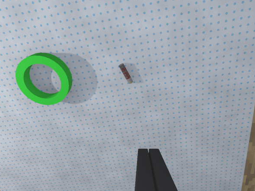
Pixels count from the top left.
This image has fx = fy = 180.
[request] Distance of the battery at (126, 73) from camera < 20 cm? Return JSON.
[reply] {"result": false}
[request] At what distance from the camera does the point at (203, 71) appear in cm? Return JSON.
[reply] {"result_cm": 37.5}
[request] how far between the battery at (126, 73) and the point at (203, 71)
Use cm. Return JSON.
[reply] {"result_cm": 15.9}
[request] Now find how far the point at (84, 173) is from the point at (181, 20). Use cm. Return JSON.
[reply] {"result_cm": 46.2}
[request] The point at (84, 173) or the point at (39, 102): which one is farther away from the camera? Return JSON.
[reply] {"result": "point at (84, 173)"}
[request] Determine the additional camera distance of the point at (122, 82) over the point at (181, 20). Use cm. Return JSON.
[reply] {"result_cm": 5.7}
